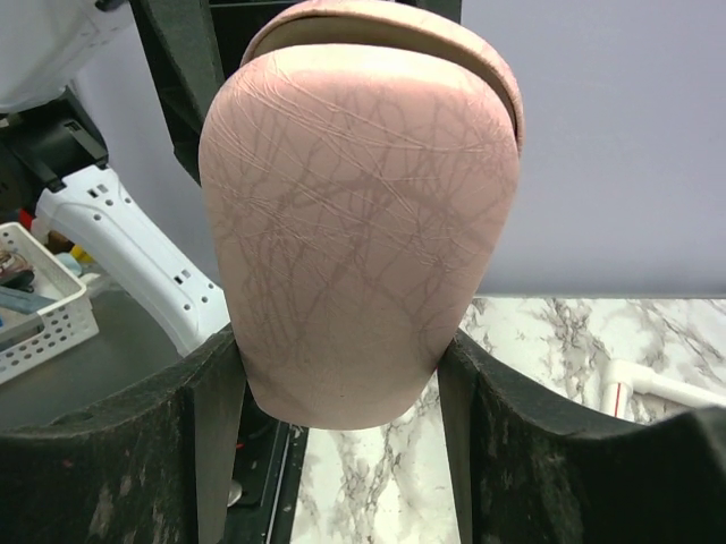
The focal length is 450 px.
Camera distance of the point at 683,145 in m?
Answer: approximately 0.599 metres
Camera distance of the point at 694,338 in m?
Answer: approximately 0.607 metres
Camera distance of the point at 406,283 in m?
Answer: approximately 0.091 metres
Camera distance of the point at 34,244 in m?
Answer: approximately 0.691 metres
